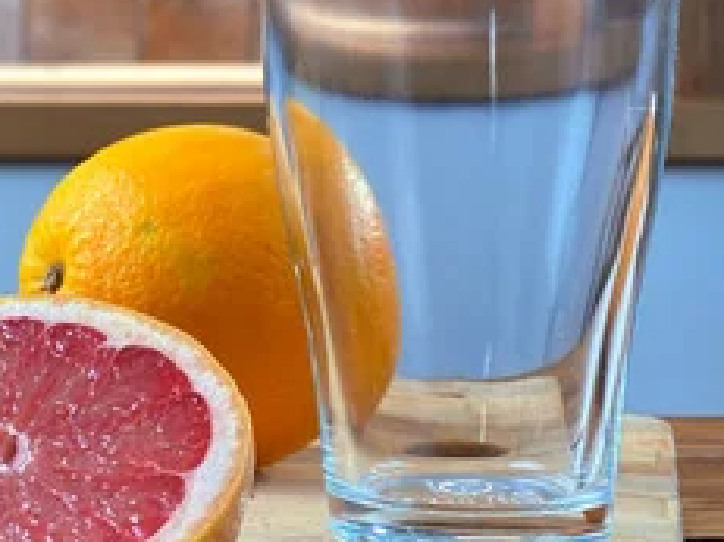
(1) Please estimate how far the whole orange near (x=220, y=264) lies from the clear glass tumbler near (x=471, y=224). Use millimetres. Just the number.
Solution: 125
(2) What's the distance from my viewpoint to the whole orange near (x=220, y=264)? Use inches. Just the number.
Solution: 34.8
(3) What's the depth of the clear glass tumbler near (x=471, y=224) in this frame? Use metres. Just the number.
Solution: 0.767
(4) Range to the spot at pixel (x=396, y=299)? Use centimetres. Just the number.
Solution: 78.1
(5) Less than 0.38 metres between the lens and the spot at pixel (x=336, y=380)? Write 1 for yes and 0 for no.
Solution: 0
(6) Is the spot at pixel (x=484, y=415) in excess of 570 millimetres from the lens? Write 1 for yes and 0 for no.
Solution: 1
